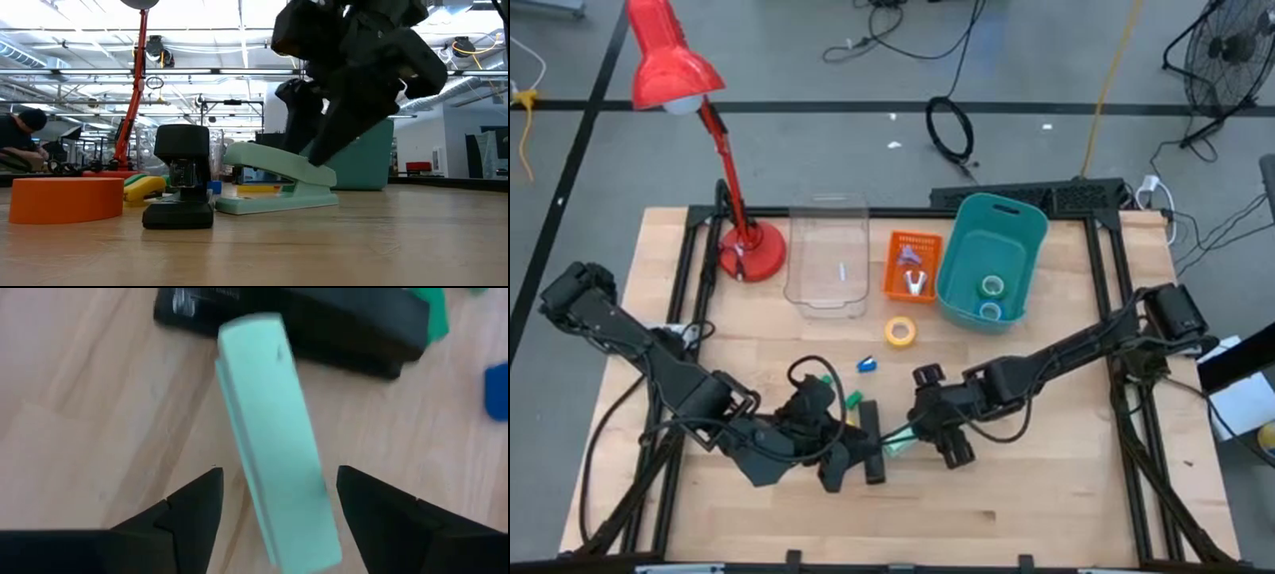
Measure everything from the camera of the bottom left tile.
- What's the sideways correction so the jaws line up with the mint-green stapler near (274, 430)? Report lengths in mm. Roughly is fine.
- 3 mm left
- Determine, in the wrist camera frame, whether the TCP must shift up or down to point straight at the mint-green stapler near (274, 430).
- up
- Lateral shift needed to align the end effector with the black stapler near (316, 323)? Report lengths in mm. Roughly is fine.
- 20 mm right
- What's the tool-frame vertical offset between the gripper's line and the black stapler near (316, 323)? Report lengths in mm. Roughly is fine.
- 62 mm up
